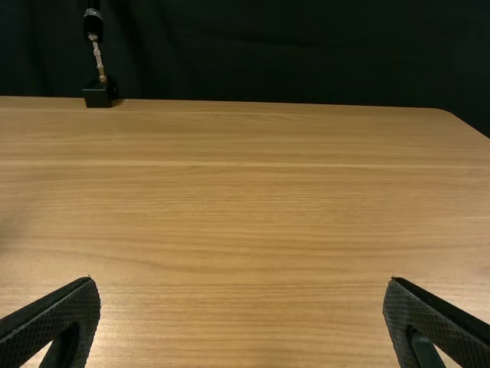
Report the depth value at the small black block near (99, 93).
21.2 inches
Judging by the image, how wide do you think the small black block near (99, 93) is?
2.5 inches
